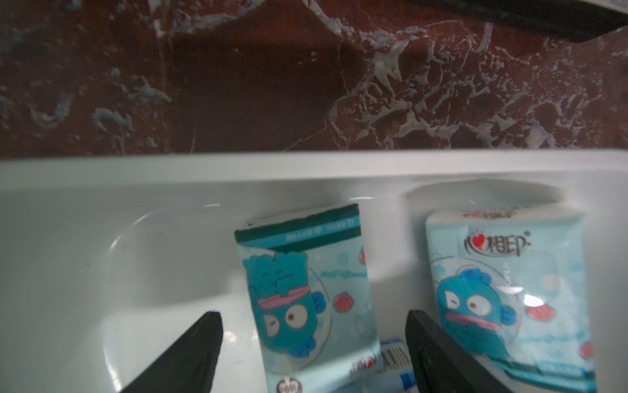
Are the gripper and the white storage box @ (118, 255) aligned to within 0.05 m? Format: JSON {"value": false}
